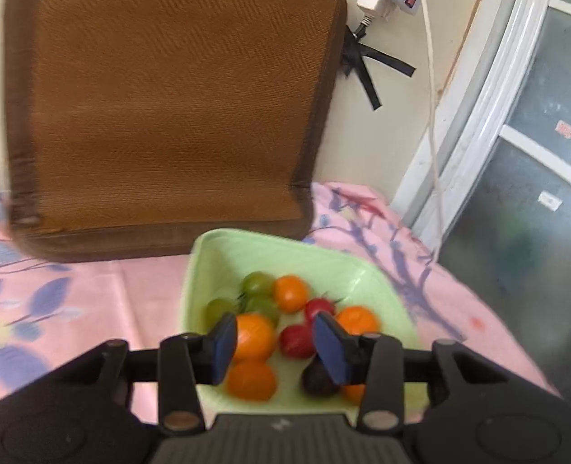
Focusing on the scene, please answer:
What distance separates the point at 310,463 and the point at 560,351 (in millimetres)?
582

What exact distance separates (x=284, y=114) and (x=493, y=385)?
0.372 m

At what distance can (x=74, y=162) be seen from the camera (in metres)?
0.292

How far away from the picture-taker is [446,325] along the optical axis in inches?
13.99

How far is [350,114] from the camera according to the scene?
1.536 feet

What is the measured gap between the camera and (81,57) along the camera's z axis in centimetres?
24.1

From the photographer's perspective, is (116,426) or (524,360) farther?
(524,360)

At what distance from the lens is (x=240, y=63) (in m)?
0.324

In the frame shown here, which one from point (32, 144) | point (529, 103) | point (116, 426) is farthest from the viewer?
point (529, 103)

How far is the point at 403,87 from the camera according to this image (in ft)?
1.598

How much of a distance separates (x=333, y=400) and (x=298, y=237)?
245mm

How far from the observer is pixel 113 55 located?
256 millimetres

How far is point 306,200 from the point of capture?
46.5 cm

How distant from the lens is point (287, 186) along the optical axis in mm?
454

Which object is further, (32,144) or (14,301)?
(32,144)

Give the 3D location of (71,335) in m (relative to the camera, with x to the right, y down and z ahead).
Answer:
(-0.151, 0.072, 0.195)

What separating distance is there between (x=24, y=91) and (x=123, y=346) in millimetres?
297

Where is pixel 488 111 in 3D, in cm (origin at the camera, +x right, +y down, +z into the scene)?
(34.7, -20.8, 47.5)

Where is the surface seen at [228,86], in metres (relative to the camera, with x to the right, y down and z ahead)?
(-0.060, -0.155, 0.333)

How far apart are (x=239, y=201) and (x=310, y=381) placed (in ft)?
0.842

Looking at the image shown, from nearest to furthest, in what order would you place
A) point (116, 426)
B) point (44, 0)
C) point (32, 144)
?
point (116, 426) → point (44, 0) → point (32, 144)

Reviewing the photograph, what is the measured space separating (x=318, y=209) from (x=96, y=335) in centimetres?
33.7

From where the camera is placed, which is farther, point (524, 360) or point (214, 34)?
point (524, 360)
